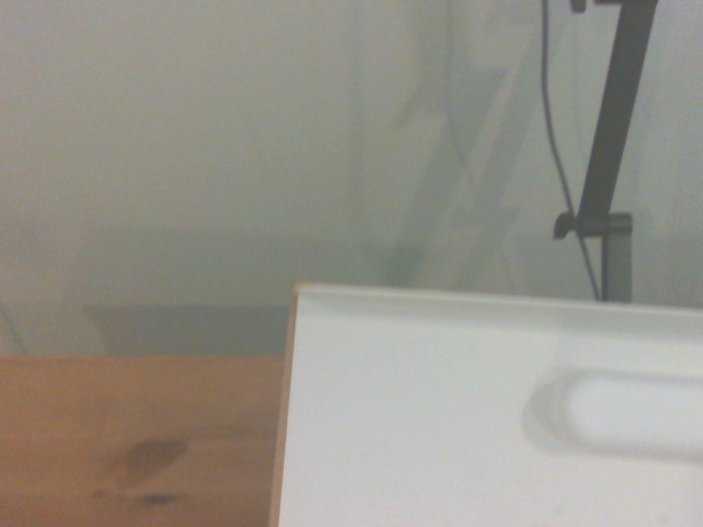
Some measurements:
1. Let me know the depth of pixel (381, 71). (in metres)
0.825 m
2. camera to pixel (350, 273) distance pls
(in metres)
1.046 m
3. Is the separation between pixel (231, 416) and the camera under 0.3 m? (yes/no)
no
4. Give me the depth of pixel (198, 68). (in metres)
0.817 m
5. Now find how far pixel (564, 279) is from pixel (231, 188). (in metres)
0.515 m
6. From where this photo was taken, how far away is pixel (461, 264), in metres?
1.033 m
